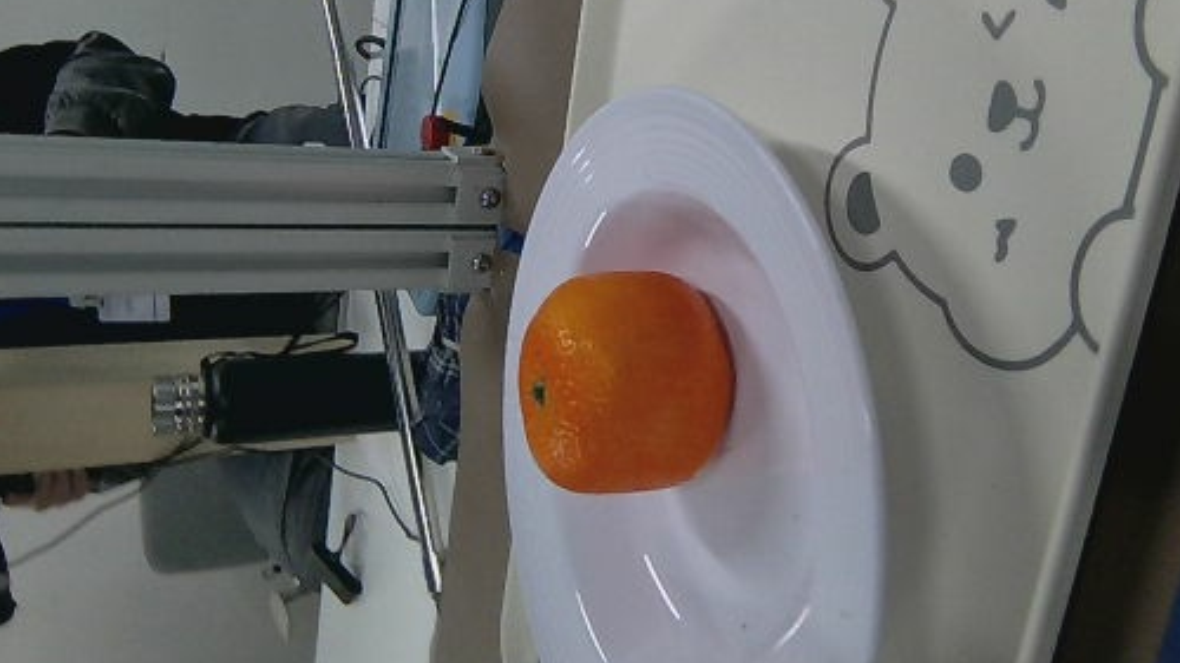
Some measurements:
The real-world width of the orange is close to 0.067 m.
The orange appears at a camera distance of 0.323 m.
